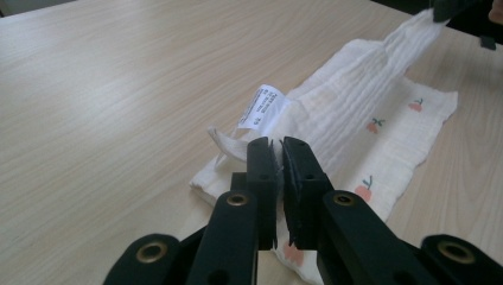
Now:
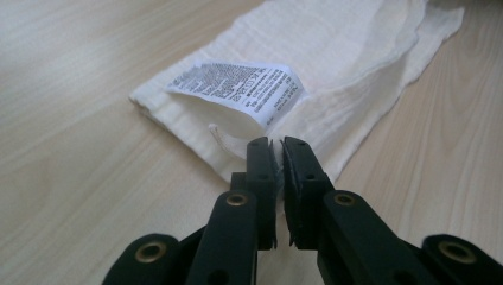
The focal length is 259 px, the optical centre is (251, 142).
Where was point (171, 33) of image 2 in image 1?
[224, 115]
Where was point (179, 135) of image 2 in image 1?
hidden
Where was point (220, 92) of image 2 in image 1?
hidden
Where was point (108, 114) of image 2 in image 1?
[178, 190]
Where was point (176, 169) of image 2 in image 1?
hidden
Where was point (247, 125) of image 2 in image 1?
hidden
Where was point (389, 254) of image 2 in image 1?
on the gripper
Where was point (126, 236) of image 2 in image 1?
out of view
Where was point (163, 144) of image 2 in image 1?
hidden
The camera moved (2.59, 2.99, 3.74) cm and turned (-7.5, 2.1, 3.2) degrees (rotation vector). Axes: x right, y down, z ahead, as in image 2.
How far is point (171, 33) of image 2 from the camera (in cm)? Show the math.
Match in image 1: (224, 115)
Lens distortion: small
With the camera's turn undone = (224, 115) rotated by (7.5, -2.1, -3.2) degrees = (211, 82)
Shift in y = 82 − 33 = 49 px
Pixels from centre = 82 − 142 = -60 px
Depth = (focal length × move down − pixels from centre × move ahead) / shift = (259 × 2.99 − (-60) × 3.74) / 49 = (774.41 − (-224.4)) / 49 = 998.81 / 49 = 20.4 cm
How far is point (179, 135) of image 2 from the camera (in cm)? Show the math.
Match in image 1: hidden, so can't triangulate
Depth ≈ 14.0 cm
